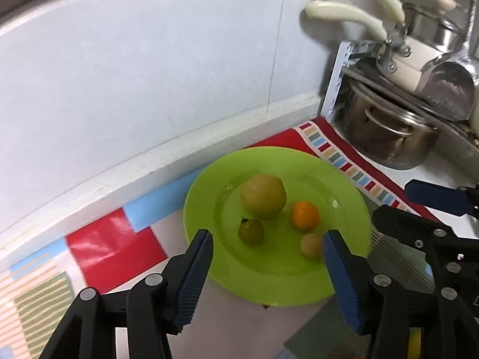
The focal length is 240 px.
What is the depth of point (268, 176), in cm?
26.2
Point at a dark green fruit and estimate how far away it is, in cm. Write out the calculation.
Position in the image: (251, 231)
Edge pixels: (251, 218), (251, 246)
Apparent span = 246 - 218 = 28 px
Physical span ≈ 2.9 cm
Depth = focal length * physical span / apparent span = 240 * 2.9 / 28 = 24.9 cm
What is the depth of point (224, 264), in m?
0.220
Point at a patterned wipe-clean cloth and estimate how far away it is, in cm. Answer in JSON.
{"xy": [111, 248], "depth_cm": 21.5}
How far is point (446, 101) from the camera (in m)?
0.267
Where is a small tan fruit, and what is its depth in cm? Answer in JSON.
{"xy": [310, 244], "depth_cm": 23.5}
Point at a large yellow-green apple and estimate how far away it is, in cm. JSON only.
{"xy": [263, 196], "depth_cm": 25.1}
